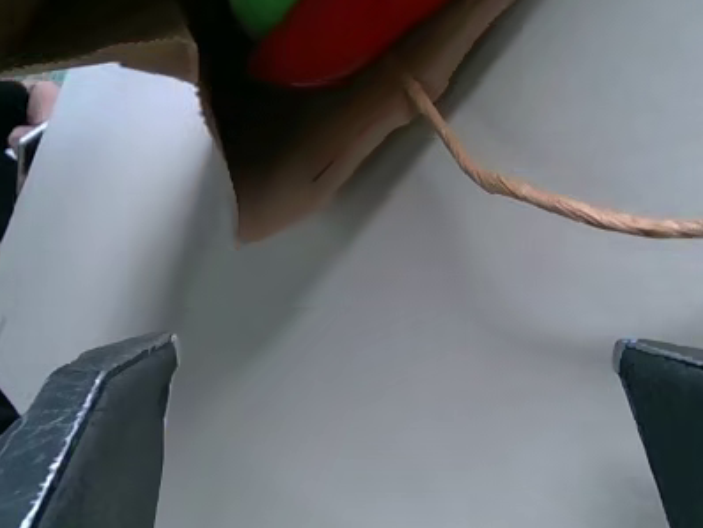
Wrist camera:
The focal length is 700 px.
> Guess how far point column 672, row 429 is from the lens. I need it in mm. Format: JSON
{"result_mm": 90}
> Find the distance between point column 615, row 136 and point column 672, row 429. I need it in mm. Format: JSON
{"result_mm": 67}
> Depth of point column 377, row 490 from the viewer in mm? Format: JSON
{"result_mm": 160}
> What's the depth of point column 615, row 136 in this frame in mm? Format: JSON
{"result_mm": 137}
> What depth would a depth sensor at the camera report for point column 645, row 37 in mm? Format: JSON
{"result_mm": 140}
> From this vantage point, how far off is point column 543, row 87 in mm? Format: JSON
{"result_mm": 154}
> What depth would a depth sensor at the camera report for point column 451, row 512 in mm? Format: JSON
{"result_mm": 141}
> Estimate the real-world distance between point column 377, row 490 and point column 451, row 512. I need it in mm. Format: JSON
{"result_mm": 24}
